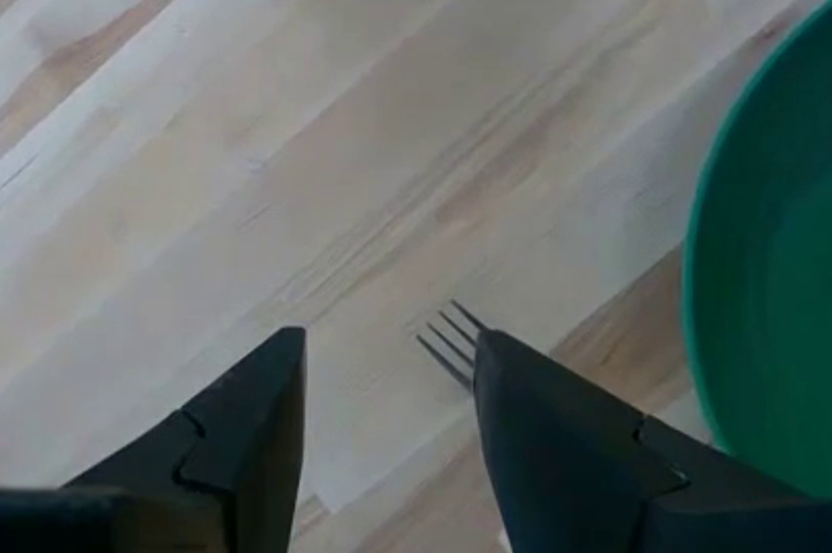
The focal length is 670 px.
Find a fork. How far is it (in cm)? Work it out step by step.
Position in the image: (451, 353)
Edges: (440, 366), (480, 322)
Apparent size = sqrt((480 - 440)^2 + (366 - 322)^2) = 59 px
True size ≈ 2.5 cm
Depth = focal length * true size / apparent size = 670 * 2.5 / 59 = 28.4 cm
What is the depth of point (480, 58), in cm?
28.0
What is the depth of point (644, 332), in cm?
26.1
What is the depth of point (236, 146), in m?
0.298
